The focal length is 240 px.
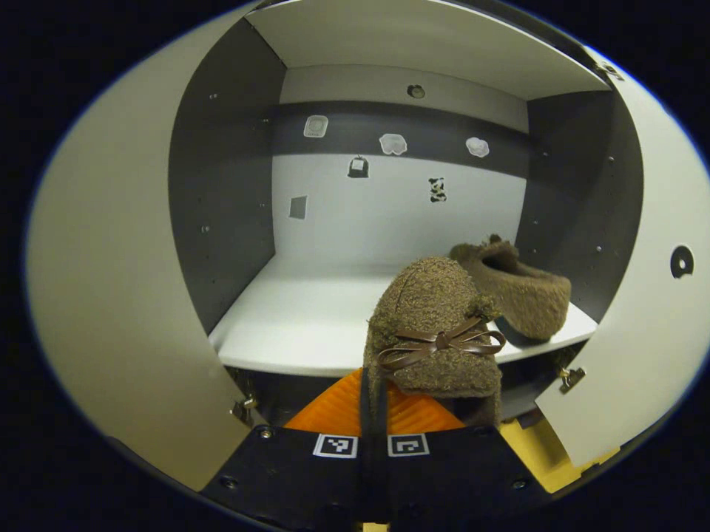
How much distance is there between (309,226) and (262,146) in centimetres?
18.1

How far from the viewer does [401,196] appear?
39.0cm

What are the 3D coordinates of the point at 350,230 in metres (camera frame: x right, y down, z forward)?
(-0.008, -0.071, 0.418)

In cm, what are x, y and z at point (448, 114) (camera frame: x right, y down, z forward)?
(15.7, -30.6, 31.4)

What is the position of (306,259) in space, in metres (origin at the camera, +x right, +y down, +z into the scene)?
(-0.089, -0.013, 0.426)

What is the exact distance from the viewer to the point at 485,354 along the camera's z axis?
10.9 cm

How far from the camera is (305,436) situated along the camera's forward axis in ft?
0.208

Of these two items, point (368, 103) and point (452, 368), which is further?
point (368, 103)

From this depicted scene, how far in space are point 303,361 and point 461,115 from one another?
1.588ft

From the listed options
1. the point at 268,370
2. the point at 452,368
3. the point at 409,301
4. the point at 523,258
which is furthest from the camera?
the point at 523,258

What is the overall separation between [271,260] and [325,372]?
27.8 centimetres

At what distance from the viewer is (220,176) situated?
0.219 meters

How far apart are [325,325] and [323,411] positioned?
0.553 ft

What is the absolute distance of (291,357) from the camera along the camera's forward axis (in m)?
0.205

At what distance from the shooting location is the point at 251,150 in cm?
27.8

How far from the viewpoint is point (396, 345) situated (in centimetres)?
12.9

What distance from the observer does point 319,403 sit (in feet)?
0.313

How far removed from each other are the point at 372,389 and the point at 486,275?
193 mm

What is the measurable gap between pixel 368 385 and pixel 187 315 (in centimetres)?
15.4

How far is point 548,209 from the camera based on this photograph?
1.040 feet

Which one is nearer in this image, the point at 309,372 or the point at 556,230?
the point at 309,372

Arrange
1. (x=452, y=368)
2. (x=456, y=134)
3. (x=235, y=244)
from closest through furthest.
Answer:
(x=452, y=368), (x=235, y=244), (x=456, y=134)

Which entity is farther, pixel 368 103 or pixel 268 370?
pixel 368 103
